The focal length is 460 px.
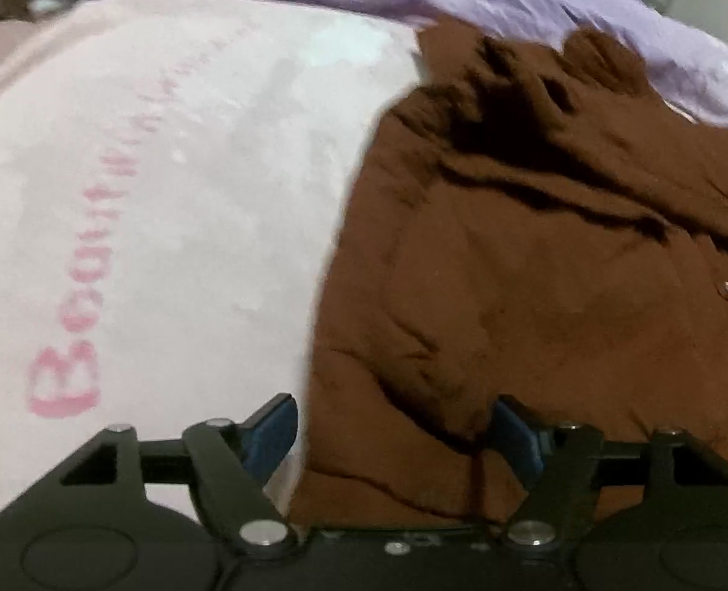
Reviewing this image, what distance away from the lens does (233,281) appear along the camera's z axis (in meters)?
0.226

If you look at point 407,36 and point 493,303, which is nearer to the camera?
point 493,303

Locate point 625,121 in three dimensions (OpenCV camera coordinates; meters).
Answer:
(0.229, -0.156, 0.336)

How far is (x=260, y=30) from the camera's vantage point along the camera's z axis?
0.429 m

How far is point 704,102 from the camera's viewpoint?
1.855 feet

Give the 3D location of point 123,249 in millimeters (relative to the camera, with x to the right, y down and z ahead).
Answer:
(-131, -25, 224)

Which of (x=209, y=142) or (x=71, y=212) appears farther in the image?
(x=209, y=142)

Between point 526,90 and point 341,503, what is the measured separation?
27.4cm

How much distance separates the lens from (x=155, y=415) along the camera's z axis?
0.575ft

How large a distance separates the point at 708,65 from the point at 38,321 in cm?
108.9

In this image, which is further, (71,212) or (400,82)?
(400,82)

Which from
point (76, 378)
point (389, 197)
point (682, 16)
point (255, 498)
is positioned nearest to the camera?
point (255, 498)

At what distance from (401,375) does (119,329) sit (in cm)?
13.4

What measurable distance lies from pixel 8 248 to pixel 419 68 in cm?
40.2

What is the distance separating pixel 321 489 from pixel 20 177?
28.0 centimetres

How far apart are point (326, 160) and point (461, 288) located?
139mm

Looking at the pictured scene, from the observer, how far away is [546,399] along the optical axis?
188mm

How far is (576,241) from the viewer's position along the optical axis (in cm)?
25.5

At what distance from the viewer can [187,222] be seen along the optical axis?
0.799 ft

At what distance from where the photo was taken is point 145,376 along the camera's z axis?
0.185 metres

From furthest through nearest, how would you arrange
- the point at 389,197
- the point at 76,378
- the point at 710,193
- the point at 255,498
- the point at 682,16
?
the point at 682,16
the point at 710,193
the point at 389,197
the point at 76,378
the point at 255,498

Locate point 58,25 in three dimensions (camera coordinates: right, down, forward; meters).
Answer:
(-0.364, -0.308, 0.373)

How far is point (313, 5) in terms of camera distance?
503 mm
